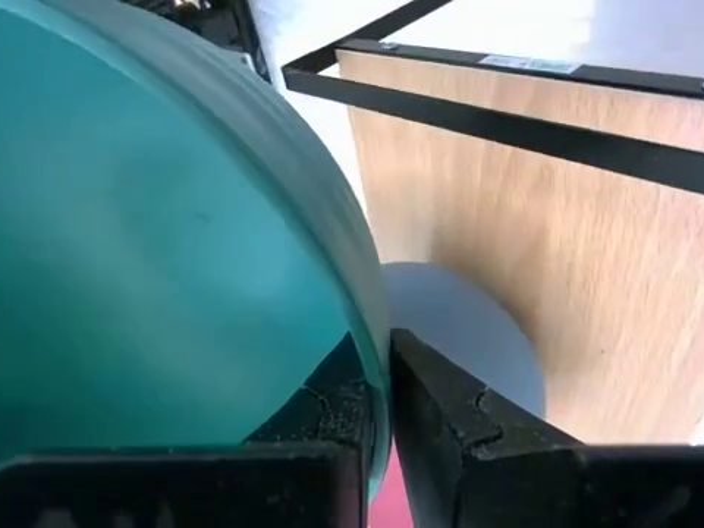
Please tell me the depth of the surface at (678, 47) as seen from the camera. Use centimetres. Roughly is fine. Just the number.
28
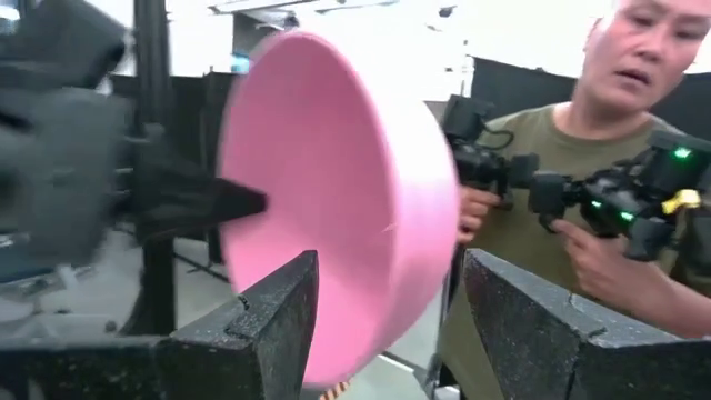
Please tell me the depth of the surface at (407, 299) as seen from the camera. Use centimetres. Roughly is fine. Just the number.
14
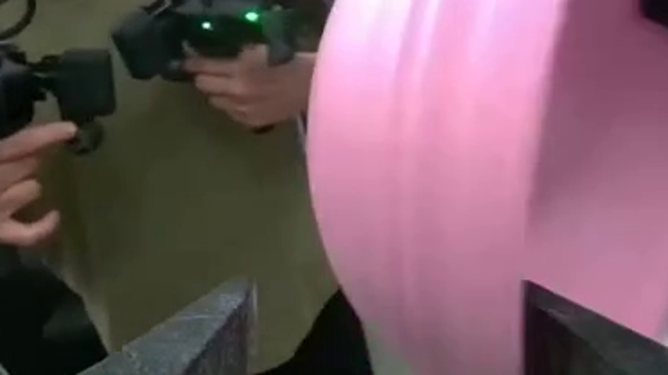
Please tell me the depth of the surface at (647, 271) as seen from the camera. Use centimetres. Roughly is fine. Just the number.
18
